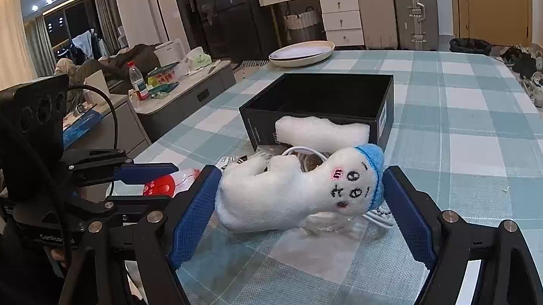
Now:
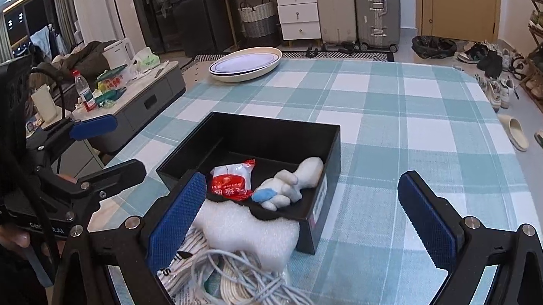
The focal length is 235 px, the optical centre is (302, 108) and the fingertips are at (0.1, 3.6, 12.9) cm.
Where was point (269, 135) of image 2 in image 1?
[332, 87]
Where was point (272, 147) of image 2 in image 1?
[336, 98]
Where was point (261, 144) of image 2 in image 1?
[325, 94]
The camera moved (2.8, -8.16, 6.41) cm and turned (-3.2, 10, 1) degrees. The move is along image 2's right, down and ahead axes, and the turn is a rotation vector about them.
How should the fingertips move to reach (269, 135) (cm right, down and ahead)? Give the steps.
Match in image 1: (332, 87)
Lens distortion: small
Corrected for the turn = (332, 87) rotated by (3.2, -10, -1) degrees = (290, 74)
Parallax in y = 74 - 135 = -61 px
Pixels from centre = 74 - 108 = -34 px
Depth = (focal length · move down - pixels from centre · move ahead) / parallax = (235 · (-8.16) - (-34) · 6.41) / (-61) = (-1917.6 - (-217.94)) / (-61) = -1699.66 / (-61) = 27.9 cm
Right of the camera = (x - centre x) · depth / focal length = (269 - 302) · 27.9 / 235 = -3.9 cm
Down from the camera = (y - centre y) · depth / focal length = (135 - 108) · 27.9 / 235 = 3.2 cm
From the fingertips = (right, down, depth) - fingertips = (-3.9, 3.2, 27.9) - (0.1, 3.6, 12.9) = (-4.0, -0.4, 15.0) cm
Would closing now pinch that exact spot? no
